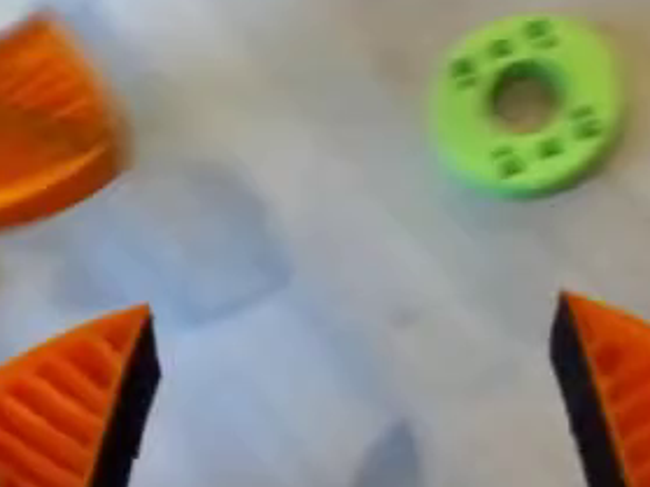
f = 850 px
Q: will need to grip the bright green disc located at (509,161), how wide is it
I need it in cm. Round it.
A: 9 cm
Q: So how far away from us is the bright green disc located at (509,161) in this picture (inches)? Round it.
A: 16 in
